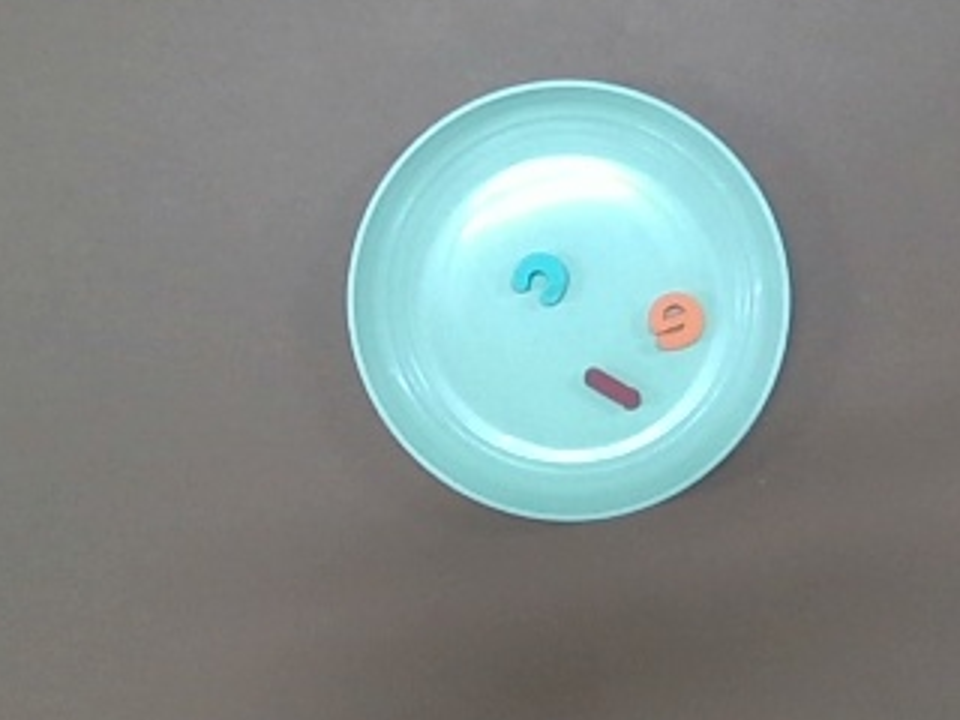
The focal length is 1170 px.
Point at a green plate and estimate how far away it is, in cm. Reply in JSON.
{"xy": [574, 187], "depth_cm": 53.4}
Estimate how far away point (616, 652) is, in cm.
56.3
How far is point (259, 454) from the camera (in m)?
0.557
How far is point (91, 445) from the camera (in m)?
0.559
